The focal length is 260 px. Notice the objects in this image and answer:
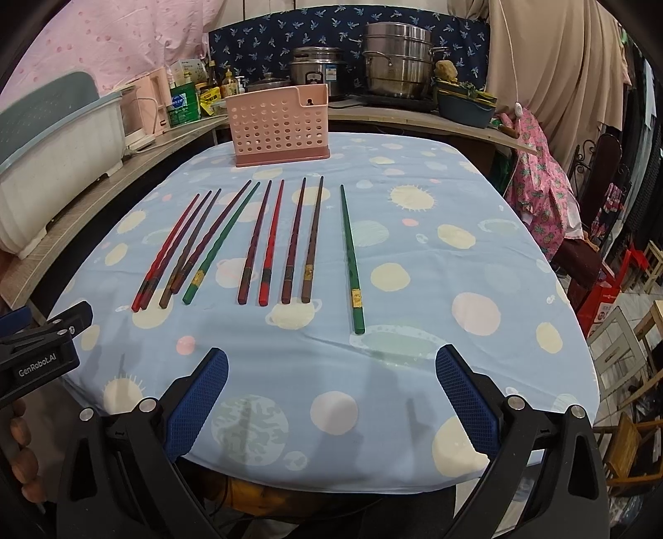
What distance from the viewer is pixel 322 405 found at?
15.0 cm

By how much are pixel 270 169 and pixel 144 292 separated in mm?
292

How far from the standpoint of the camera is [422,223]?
0.284m

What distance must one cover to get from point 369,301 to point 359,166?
290 millimetres

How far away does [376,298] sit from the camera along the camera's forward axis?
210 millimetres

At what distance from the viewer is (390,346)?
0.585 ft

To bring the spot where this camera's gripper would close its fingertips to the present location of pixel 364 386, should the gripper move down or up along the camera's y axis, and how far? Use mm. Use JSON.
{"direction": "down", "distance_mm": 34}

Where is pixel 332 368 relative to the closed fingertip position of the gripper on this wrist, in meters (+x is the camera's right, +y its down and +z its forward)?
(-0.002, 0.025, 0.039)

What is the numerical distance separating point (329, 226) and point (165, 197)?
32.5 cm

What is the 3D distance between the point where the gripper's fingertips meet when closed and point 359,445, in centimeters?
6.5

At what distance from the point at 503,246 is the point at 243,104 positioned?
460 millimetres

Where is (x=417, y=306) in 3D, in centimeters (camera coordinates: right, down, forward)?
(6.8, 2.3, 20.2)

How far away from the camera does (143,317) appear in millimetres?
198

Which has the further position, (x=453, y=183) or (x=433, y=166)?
(x=433, y=166)

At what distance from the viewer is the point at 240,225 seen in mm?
293

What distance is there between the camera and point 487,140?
2.182 feet

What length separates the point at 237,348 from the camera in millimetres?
179

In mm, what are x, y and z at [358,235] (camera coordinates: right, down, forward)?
(26, -46, 269)

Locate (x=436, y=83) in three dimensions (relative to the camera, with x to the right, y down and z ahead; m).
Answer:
(0.375, -0.708, 0.674)

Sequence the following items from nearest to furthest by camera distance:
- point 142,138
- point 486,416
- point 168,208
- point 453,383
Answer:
point 486,416 → point 453,383 → point 168,208 → point 142,138

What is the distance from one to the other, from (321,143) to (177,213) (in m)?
0.280

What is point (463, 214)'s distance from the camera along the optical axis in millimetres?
299

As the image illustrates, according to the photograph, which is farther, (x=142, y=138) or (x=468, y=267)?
(x=142, y=138)

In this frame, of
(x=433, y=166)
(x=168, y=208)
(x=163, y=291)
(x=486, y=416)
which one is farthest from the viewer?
(x=433, y=166)

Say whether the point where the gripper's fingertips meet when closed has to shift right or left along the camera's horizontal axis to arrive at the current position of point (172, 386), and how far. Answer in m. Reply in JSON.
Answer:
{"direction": "left", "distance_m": 0.060}

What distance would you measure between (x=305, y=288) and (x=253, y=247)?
0.084 m
